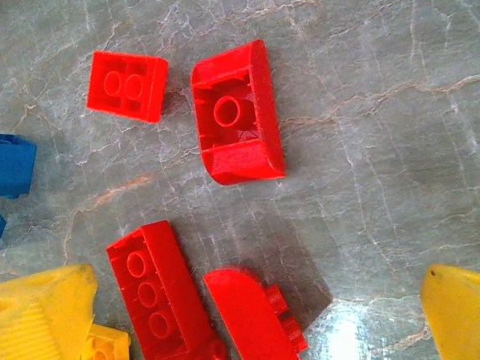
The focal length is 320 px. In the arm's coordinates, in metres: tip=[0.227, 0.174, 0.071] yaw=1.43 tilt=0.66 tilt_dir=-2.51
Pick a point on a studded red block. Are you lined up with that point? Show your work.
Studded red block: at (127, 82)
Going straight down, the gripper lands at: (320, 238)
Offset right in the image ~ -0.094 m
Offset up in the image ~ 0.074 m
Image right, in the arm's axes = (cos(yaw), sin(yaw)) = (cos(1.43), sin(1.43)) = (0.140, 0.990)
Image up, in the arm's axes = (-sin(yaw), cos(yaw)) = (-0.990, 0.140)
Move = offset right * image right + offset up * image up = -0.094 * (0.140, 0.990) + 0.074 * (-0.990, 0.140) = (-0.086, -0.083) m
New position = tip + move = (0.227, 0.174) + (-0.086, -0.083) = (0.141, 0.091) m
Length of the move = sqrt((-0.086)**2 + (-0.083)**2) = 0.120 m
Lined up (within 0.02 m)? 0.120 >= 0.02, so no
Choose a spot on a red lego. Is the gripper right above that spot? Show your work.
Red lego: at (237, 124)
Going straight down, the gripper lands at: (320, 238)
Offset right in the image ~ -0.029 m
Offset up in the image ~ 0.049 m
Image right, in the arm's axes = (cos(yaw), sin(yaw)) = (cos(1.43), sin(1.43)) = (0.140, 0.990)
Image up, in the arm's axes = (-sin(yaw), cos(yaw)) = (-0.990, 0.140)
Move = offset right * image right + offset up * image up = -0.029 * (0.140, 0.990) + 0.049 * (-0.990, 0.140) = (-0.053, -0.022) m
New position = tip + move = (0.227, 0.174) + (-0.053, -0.022) = (0.174, 0.152) m
Length of the move = sqrt((-0.053)**2 + (-0.022)**2) = 0.057 m
Lined up (within 0.02 m)? 0.057 >= 0.02, so no
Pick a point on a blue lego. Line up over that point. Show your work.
Blue lego: at (12, 153)
Going straight down, the gripper lands at: (320, 238)
Offset right in the image ~ -0.216 m
Offset up in the image ~ 0.040 m
Image right, in the arm's axes = (cos(yaw), sin(yaw)) = (cos(1.43), sin(1.43)) = (0.140, 0.990)
Image up, in the arm's axes = (-sin(yaw), cos(yaw)) = (-0.990, 0.140)
Move = offset right * image right + offset up * image up = -0.216 * (0.140, 0.990) + 0.040 * (-0.990, 0.140) = (-0.070, -0.208) m
New position = tip + move = (0.227, 0.174) + (-0.070, -0.208) = (0.157, -0.034) m
Length of the move = sqrt((-0.070)**2 + (-0.208)**2) = 0.219 m
Lined up already (within 0.02 m)? 0.219 >= 0.02, so no
